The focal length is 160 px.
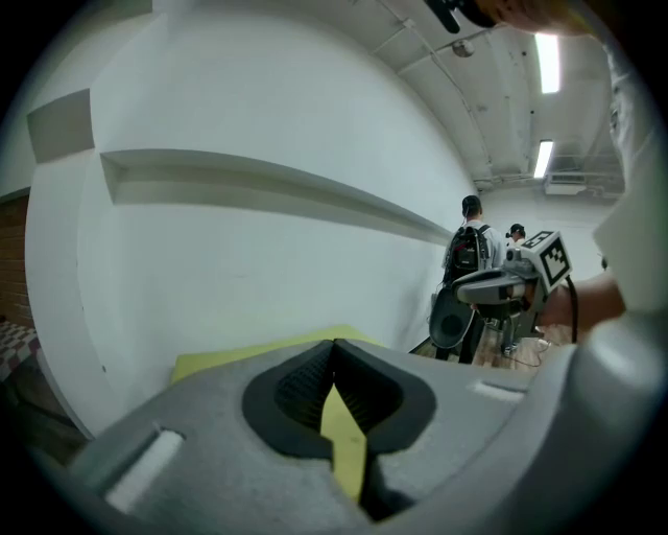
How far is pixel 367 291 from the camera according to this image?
40.16 inches

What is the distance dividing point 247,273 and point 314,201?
464 mm

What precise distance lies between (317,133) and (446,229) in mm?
1553

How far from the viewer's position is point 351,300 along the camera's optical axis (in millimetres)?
943

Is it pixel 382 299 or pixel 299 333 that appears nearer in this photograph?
pixel 299 333

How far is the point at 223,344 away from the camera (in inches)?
22.30

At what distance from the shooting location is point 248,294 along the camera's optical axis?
62.3 centimetres

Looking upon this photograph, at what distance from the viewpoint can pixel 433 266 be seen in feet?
5.276

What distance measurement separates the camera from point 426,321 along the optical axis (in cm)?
166.6

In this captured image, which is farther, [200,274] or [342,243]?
[342,243]

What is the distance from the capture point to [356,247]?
92.9cm

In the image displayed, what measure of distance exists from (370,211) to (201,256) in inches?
36.56

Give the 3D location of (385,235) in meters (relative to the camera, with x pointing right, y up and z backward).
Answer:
(0.369, 0.209, -1.072)

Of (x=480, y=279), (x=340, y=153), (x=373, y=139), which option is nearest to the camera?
(x=480, y=279)

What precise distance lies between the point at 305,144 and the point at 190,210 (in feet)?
1.700

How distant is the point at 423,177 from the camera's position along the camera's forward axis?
1.095m

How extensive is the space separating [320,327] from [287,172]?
775 millimetres

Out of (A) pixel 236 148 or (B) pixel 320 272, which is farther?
(B) pixel 320 272

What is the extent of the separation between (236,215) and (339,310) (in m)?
0.720

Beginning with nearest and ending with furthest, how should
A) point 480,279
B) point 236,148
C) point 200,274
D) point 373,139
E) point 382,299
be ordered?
point 480,279 → point 236,148 → point 200,274 → point 373,139 → point 382,299

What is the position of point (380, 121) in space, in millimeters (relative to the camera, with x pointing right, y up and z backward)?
(300, 916, -777)

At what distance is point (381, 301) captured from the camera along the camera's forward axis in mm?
1115

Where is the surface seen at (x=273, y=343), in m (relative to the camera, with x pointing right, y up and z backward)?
(-0.263, -0.346, -0.632)
